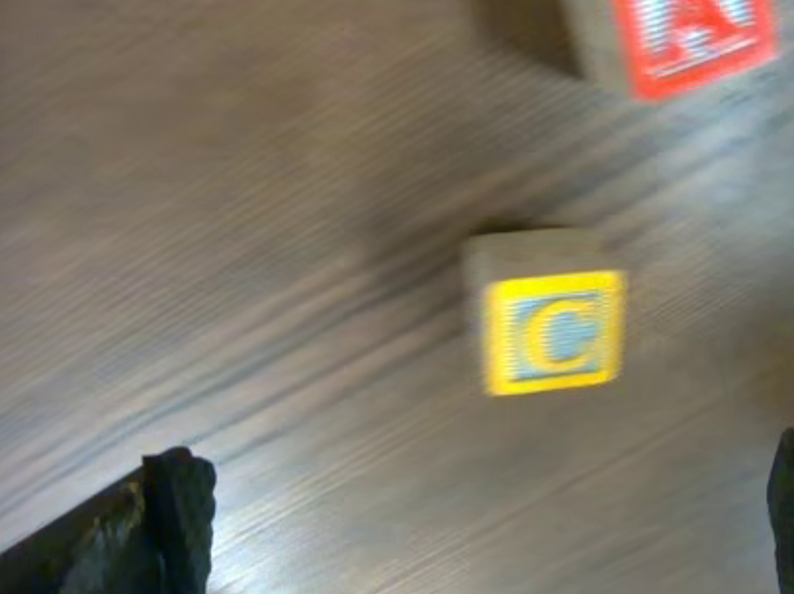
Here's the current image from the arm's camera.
Prompt: Calculate the gripper-frame translation, excluding approach, that aligns the gripper with the wooden cube at x=544, y=282.
Response: right 1.7 cm, up 0.3 cm

Prompt: In the direction the gripper is pointing, how far off is the wooden cube at x=544, y=282?
Response: 5.6 cm

